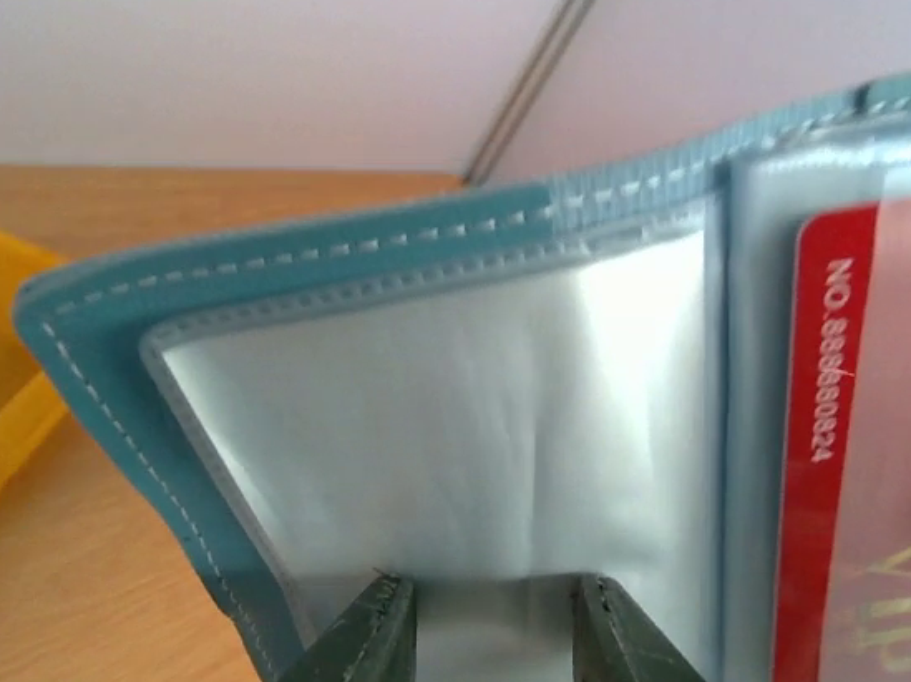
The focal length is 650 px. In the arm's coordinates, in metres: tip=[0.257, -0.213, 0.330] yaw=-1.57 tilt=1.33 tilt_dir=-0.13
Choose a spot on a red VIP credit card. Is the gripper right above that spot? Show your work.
Red VIP credit card: pixel (906, 385)
Where the gripper would land: (495, 611)
Gap right in the picture ≈ 0.026 m
Gap up in the picture ≈ 0.011 m
Picture right, in the arm's axes = (cos(yaw), sin(yaw)) = (cos(-1.57), sin(-1.57)) = (0.001, -1.000)
Picture up, in the arm's axes = (-sin(yaw), cos(yaw)) = (1.000, 0.001)
Move = gap right * picture right + gap up * picture up = 0.026 * (0.001, -1.000) + 0.011 * (1.000, 0.001) = (0.011, -0.026) m
Goal = tip + move = (0.257, -0.213) + (0.011, -0.026) = (0.268, -0.239) m
Length of the move = sqrt(0.011^2 + (-0.026)^2) = 0.028 m
Lined up (within 0.02 m)? 0.028 >= 0.02, so no
